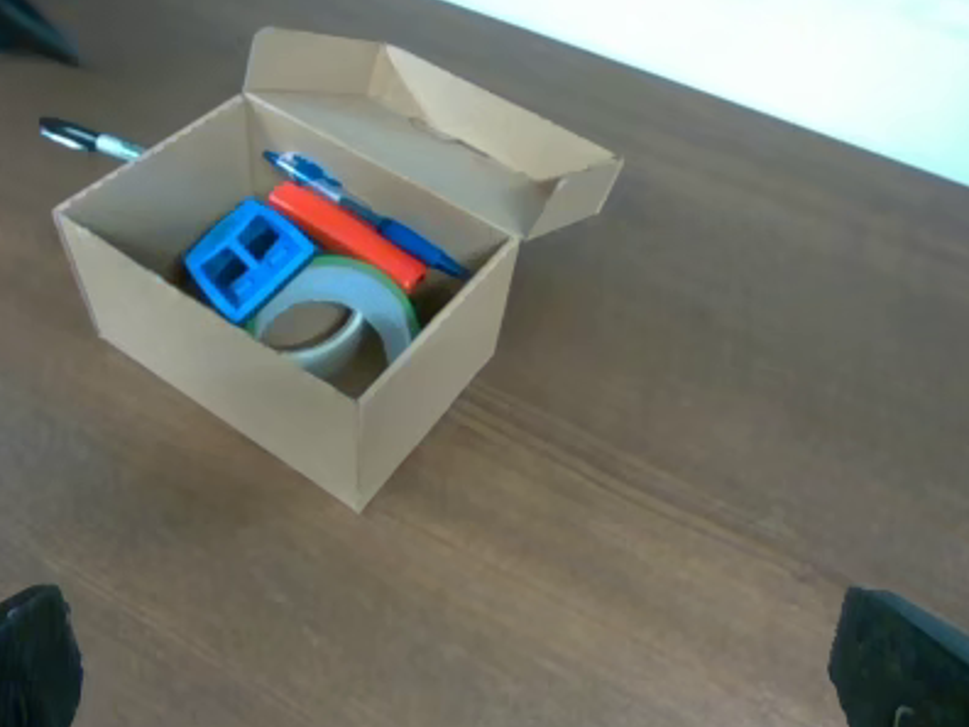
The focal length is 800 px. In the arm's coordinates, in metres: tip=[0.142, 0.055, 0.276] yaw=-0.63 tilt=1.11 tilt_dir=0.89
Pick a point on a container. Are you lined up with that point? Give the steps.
Container: at (250, 375)
Where the gripper would land if it went straight down: below the picture
Offset right in the picture ≈ -0.078 m
Offset up in the picture ≈ 0.188 m
Picture right, in the arm's axes = (cos(yaw), sin(yaw)) = (cos(-0.63), sin(-0.63)) = (0.808, -0.589)
Picture up, in the arm's axes = (-sin(yaw), cos(yaw)) = (0.589, 0.808)
Move = offset right × picture right + offset up × picture up = -0.078 × (0.808, -0.589) + 0.188 × (0.589, 0.808) = (0.048, 0.198) m
New position = tip + move = (0.142, 0.055) + (0.048, 0.198) = (0.190, 0.253) m
Distance to move = √(0.048² + 0.198²) = 0.204 m
Lined up (within 0.02 m)? 0.204 ≥ 0.02, so no
